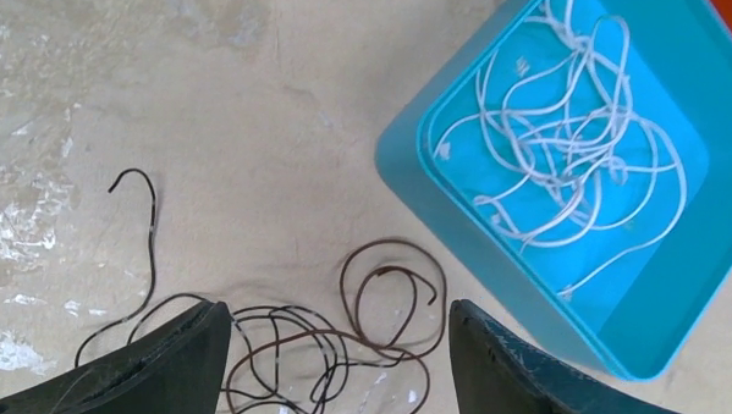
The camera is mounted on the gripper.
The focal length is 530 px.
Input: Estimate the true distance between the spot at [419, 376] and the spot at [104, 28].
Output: 9.3 in
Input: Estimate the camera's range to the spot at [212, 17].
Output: 10.1 in
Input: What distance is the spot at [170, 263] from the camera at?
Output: 9.7 in
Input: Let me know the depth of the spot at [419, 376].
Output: 11.3 in
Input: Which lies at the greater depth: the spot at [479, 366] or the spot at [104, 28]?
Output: The spot at [104, 28]
